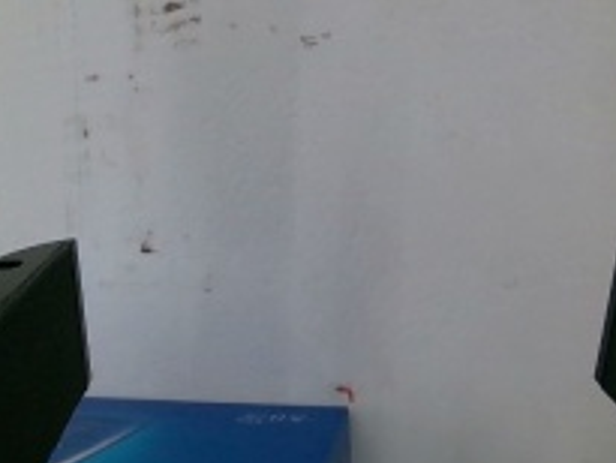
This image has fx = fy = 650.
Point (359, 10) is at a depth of thirty-five centimetres.
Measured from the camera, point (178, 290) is thirty-six centimetres away.
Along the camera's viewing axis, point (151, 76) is thirty-seven centimetres out.
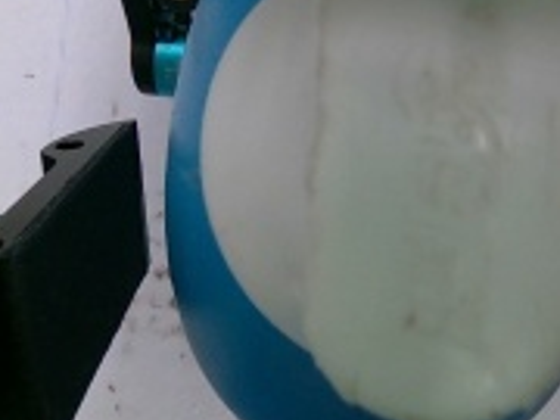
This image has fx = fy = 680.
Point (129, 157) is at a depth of ten centimetres.
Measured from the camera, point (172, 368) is twenty-eight centimetres away.
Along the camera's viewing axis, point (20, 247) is seven centimetres out.
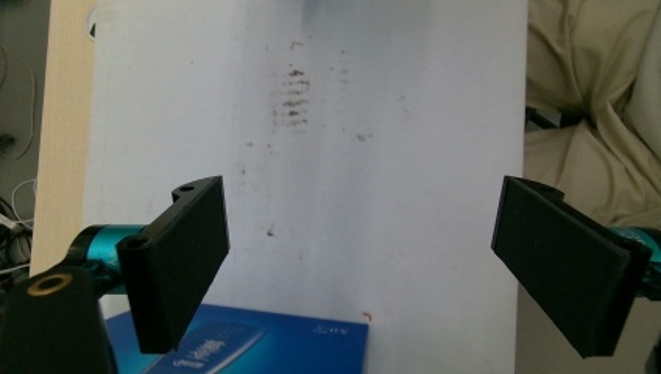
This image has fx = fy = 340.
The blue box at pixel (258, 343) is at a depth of twenty-nine centimetres.
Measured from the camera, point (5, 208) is one hundred twenty-two centimetres away.
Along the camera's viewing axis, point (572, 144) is forty-five centimetres out.
